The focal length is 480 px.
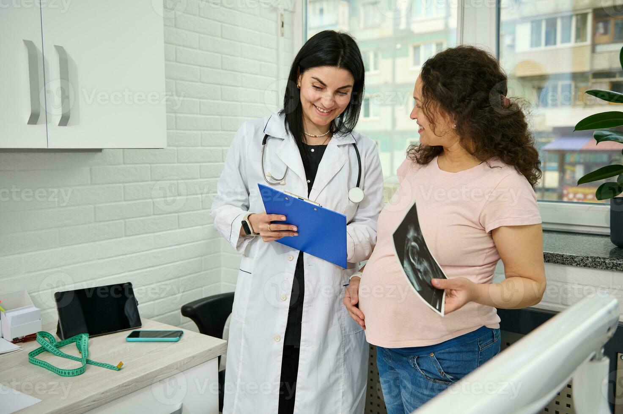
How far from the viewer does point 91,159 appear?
2043 mm

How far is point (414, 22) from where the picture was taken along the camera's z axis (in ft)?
7.91

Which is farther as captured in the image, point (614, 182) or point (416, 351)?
point (614, 182)

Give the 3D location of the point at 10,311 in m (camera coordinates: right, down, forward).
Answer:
(-1.08, 0.38, 1.73)

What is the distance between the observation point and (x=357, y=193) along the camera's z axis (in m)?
1.54

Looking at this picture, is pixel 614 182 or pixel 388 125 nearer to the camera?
pixel 614 182

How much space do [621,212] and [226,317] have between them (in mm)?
1727

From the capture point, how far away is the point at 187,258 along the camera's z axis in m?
2.54

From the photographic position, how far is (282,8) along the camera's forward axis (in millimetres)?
2818

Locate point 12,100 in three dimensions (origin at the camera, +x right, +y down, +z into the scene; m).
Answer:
(-0.89, -0.32, 1.44)

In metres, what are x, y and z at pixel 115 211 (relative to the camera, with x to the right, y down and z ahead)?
(-0.88, 0.02, 2.16)

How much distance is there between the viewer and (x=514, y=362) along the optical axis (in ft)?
1.24

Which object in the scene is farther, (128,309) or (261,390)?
(128,309)

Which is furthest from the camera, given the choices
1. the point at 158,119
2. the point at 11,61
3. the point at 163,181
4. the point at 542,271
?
the point at 163,181

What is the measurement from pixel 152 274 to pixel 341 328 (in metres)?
1.16

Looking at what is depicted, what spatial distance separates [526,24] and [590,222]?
0.87m

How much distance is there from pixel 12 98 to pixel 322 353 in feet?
4.03

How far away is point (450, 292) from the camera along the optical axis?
102cm

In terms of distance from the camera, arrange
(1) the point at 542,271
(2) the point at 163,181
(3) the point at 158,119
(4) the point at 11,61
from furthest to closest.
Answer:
(2) the point at 163,181 → (3) the point at 158,119 → (4) the point at 11,61 → (1) the point at 542,271

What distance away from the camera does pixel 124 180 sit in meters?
2.18

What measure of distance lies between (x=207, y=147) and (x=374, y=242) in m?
1.34

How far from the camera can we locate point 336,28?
275cm

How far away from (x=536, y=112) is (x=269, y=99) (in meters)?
1.48
